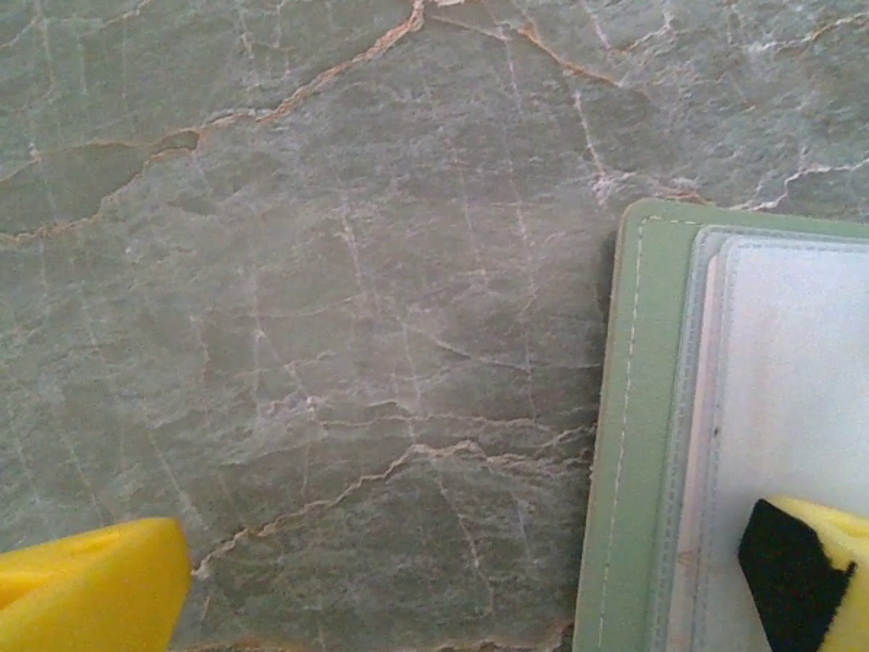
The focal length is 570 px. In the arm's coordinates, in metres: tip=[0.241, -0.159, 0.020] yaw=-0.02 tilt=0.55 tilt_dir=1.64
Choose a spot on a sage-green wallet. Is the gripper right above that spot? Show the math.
Sage-green wallet: at (630, 543)
Spot straight below the gripper: (469, 512)
Gap right in the image ~ 0.028 m
Gap up in the image ~ -0.004 m
Image right, in the arm's axes = (cos(yaw), sin(yaw)) = (cos(-0.02), sin(-0.02)) = (1.000, -0.020)
Image up, in the arm's axes = (-sin(yaw), cos(yaw)) = (0.020, 1.000)
Move = gap right * image right + gap up * image up = 0.028 * (1.000, -0.020) + (-0.004) * (0.020, 1.000) = (0.028, -0.005) m
New position = tip + move = (0.241, -0.159) + (0.028, -0.005) = (0.269, -0.164) m
Distance to move = sqrt(0.028**2 + (-0.005)**2) = 0.028 m
Lined up (within 0.02 m)? 0.028 >= 0.02, so no
